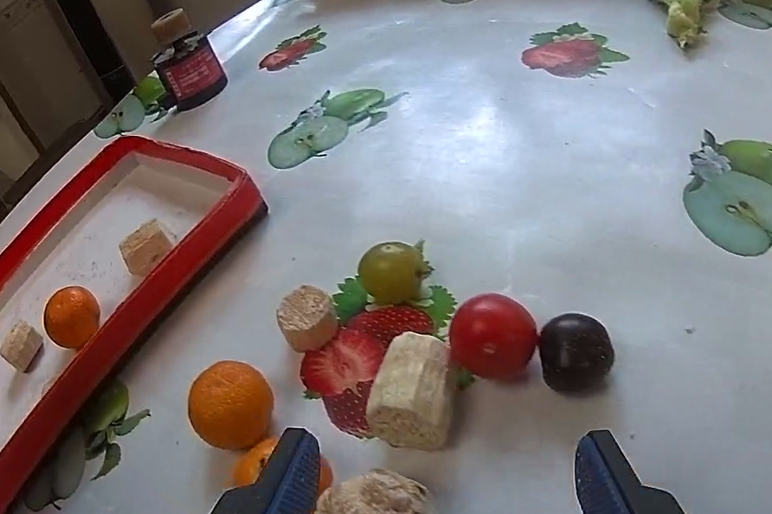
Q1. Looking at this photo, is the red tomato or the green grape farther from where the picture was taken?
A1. The green grape

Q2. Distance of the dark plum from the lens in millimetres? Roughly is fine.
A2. 174 mm

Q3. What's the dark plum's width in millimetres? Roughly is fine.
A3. 27 mm

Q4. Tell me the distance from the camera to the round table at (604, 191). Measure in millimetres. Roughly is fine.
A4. 246 mm

